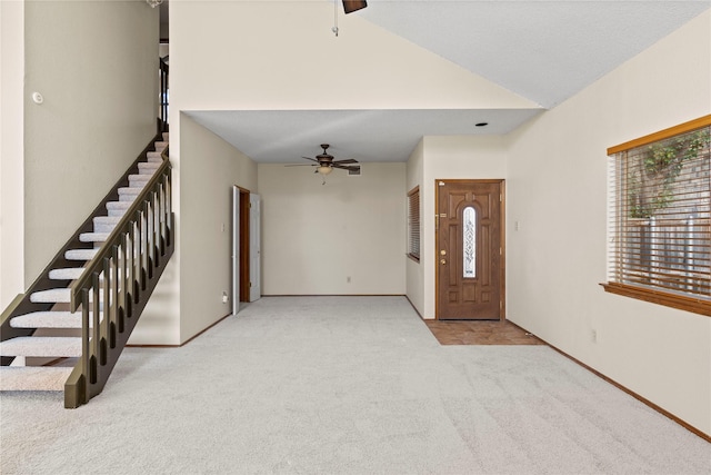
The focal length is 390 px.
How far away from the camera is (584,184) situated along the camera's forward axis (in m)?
3.61

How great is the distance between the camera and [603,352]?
3.32 m

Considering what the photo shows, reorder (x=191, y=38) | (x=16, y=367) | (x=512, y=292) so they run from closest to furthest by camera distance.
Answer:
1. (x=16, y=367)
2. (x=191, y=38)
3. (x=512, y=292)

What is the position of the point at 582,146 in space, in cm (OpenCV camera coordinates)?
(214, -86, 365)

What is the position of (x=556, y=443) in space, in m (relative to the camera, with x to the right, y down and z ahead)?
(1.19, 1.22, 2.29)

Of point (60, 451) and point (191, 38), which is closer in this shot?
point (60, 451)

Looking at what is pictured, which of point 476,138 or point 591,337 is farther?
point 476,138

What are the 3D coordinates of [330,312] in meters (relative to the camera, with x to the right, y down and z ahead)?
(-0.40, 1.18, 6.14)

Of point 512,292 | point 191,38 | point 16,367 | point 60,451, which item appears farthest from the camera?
point 512,292

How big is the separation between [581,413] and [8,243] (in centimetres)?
481

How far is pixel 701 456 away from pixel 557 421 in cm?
72

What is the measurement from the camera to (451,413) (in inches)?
105

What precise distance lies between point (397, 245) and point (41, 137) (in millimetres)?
5681

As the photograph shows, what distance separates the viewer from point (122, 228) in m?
3.36

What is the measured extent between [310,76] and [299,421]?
3.39 m

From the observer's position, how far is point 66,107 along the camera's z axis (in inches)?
155

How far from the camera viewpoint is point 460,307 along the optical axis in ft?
18.2

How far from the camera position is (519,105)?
13.9 ft

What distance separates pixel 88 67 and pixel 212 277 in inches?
110

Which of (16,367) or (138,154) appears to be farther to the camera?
(138,154)

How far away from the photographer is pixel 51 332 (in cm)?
372

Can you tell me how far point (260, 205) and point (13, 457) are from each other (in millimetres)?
5814

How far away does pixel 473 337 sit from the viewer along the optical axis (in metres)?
4.61
